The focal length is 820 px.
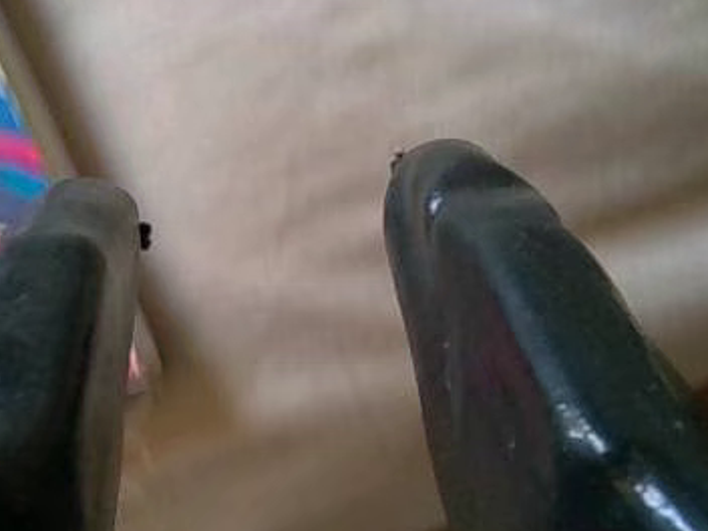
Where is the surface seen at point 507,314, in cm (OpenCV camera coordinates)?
(1.2, 0.4, 6.5)

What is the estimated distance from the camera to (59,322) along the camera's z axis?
6.1cm

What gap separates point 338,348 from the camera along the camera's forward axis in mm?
166

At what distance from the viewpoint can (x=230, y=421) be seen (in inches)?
6.77

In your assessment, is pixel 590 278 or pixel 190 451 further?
pixel 190 451

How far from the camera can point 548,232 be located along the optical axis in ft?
0.239

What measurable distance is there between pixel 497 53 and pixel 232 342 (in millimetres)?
78

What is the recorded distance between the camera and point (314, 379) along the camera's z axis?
167 millimetres

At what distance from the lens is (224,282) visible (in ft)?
0.547

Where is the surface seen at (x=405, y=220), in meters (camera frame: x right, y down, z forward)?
(0.006, -0.005, 0.095)

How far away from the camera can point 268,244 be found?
0.541 feet

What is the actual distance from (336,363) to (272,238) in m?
0.029

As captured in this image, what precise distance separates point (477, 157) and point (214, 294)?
0.271 feet

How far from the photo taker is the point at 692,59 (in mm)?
152

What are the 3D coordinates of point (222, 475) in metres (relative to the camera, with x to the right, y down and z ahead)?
(-0.029, 0.047, 0.173)

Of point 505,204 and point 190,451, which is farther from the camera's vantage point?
point 190,451

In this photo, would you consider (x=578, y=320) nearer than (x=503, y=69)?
Yes

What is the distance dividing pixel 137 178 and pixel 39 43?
1.70 inches

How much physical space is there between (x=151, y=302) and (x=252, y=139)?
4.2 cm

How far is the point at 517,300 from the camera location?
0.066m
